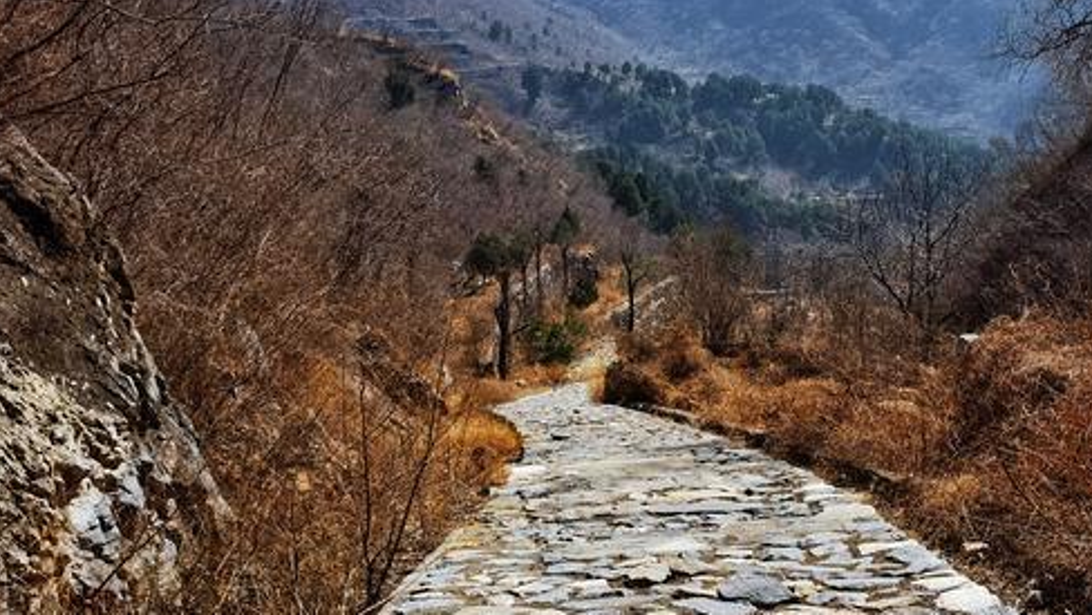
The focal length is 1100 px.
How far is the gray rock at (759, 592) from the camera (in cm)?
527.7
